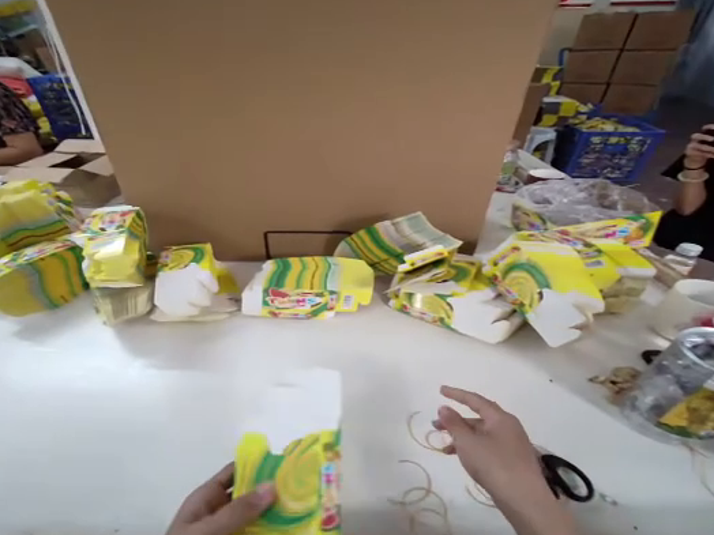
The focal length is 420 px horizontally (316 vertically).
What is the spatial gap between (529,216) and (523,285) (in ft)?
1.079

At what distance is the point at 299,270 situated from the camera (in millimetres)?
643

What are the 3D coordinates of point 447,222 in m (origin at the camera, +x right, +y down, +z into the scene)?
(0.144, -0.098, 0.727)

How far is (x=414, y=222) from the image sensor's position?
626 millimetres

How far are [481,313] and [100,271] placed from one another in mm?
517

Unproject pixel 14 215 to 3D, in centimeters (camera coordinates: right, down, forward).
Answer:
(-55.7, -11.2, 62.8)

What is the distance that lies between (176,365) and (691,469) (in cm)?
58.3

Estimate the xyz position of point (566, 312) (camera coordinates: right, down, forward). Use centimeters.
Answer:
(25.6, 7.7, 56.3)

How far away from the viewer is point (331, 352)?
1.842 feet

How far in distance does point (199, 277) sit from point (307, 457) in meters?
0.381

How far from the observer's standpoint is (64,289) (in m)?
0.632

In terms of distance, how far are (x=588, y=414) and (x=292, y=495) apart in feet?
1.218

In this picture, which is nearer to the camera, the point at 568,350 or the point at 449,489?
the point at 449,489

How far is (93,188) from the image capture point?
97.9 cm

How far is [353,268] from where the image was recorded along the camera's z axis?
656mm

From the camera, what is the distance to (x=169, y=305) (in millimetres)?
568

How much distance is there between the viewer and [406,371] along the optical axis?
1.772 ft

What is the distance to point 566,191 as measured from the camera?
0.875m

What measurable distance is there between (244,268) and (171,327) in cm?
20.3
